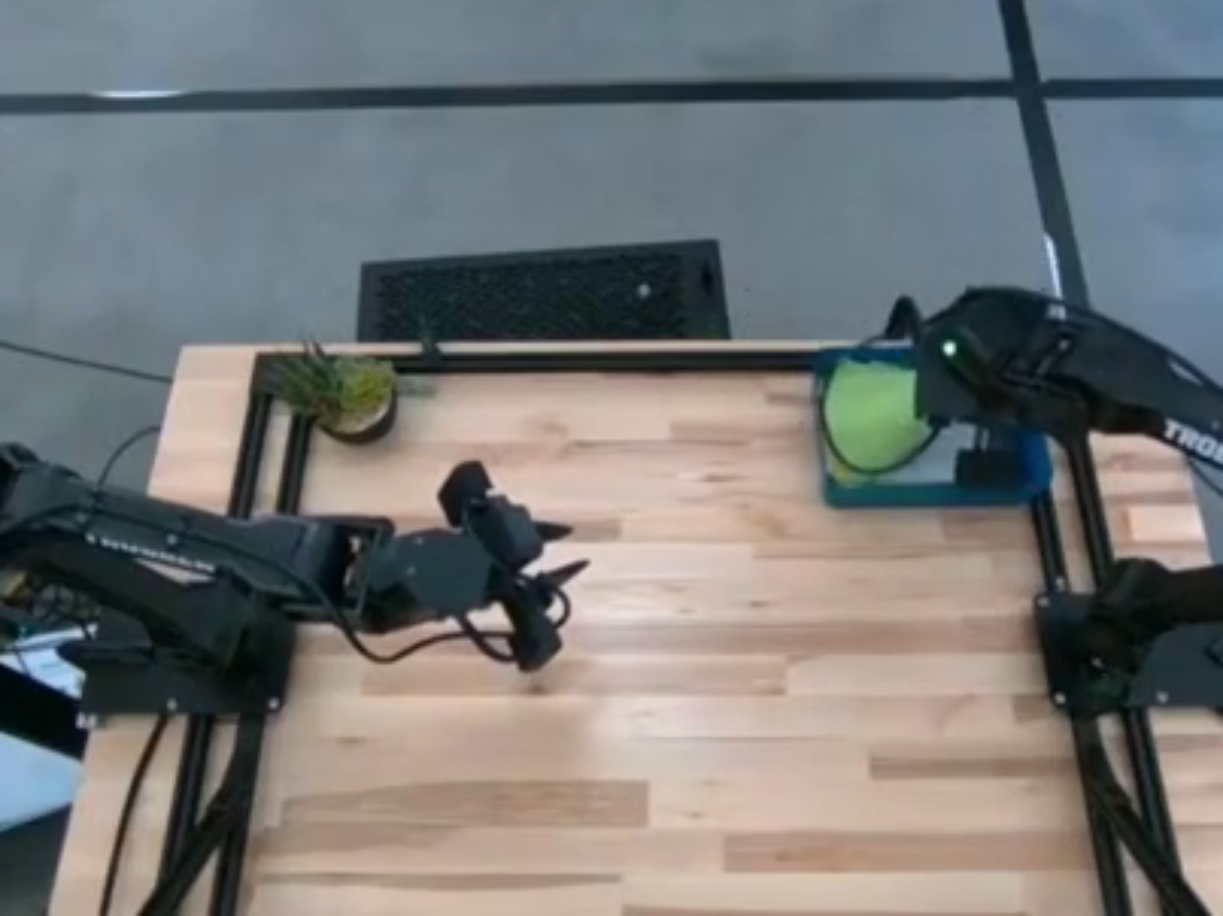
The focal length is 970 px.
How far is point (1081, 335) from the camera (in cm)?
72.6
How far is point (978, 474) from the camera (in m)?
0.904
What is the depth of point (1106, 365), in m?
0.705
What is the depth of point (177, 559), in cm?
69.5
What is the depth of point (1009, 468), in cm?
90.1
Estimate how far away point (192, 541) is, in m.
0.694
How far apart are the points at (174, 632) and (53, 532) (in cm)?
23.2
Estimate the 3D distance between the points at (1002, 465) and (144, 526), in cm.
72.2
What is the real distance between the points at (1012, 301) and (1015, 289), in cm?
1.1
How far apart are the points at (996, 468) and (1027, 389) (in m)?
0.174
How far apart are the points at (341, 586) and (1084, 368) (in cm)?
57.4
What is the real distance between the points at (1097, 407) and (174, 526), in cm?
68.3
